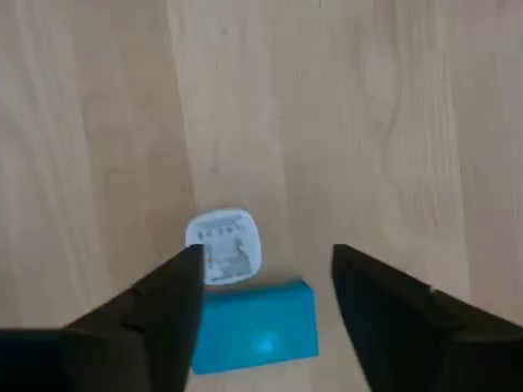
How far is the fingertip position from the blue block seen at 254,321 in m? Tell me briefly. My estimate: 0.07 m.
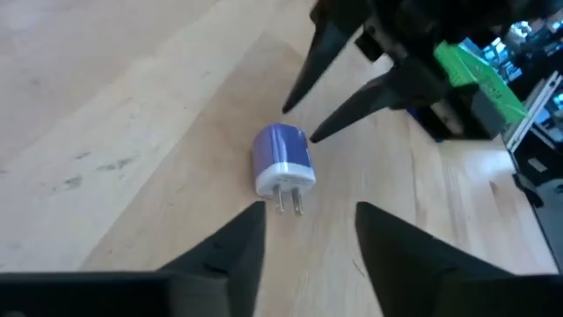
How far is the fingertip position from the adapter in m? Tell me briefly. My estimate: 0.05 m.
